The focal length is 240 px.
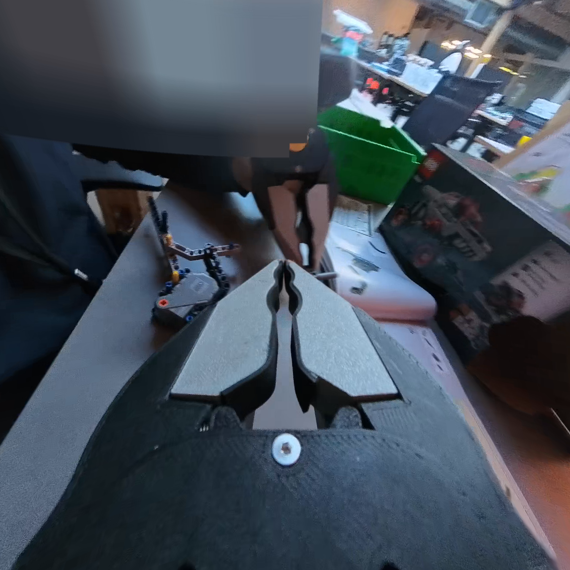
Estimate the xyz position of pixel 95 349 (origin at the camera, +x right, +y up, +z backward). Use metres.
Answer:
(-0.145, -0.049, -0.184)

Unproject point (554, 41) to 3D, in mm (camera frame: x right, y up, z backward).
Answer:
(5051, 4571, -4488)

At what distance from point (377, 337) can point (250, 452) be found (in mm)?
54

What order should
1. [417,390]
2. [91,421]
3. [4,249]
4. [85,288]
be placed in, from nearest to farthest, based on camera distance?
[417,390]
[91,421]
[4,249]
[85,288]

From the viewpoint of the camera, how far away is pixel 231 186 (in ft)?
1.140

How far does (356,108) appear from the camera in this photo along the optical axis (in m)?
1.177

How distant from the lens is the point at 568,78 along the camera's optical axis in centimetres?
431.2

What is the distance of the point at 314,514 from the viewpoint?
4.1 cm

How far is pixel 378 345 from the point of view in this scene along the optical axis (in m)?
0.079

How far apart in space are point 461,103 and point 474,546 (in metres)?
1.903

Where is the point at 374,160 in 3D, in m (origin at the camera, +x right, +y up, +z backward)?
(0.160, 0.224, -0.428)

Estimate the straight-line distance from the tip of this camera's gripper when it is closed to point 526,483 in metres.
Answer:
0.277

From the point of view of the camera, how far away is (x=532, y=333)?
8.65 inches

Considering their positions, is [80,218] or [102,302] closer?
[102,302]

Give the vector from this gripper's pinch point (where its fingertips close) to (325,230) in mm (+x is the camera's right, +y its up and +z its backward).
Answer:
(44, 44, -103)

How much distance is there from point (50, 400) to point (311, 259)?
0.232 metres

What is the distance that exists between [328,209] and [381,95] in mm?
5257

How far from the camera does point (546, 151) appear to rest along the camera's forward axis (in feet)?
1.157

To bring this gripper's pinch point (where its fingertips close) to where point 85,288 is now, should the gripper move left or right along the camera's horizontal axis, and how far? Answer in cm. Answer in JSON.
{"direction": "left", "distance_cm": 21.9}

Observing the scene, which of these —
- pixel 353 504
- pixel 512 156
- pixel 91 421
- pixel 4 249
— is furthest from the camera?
pixel 512 156

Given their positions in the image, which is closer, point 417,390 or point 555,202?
point 417,390

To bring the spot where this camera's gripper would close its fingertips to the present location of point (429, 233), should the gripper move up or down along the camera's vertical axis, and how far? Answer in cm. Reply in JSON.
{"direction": "up", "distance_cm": 5.6}

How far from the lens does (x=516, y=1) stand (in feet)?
15.054

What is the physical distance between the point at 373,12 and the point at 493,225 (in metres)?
7.467

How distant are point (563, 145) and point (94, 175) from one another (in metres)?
0.704

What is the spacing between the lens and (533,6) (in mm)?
4518

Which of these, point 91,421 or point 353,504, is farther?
point 91,421
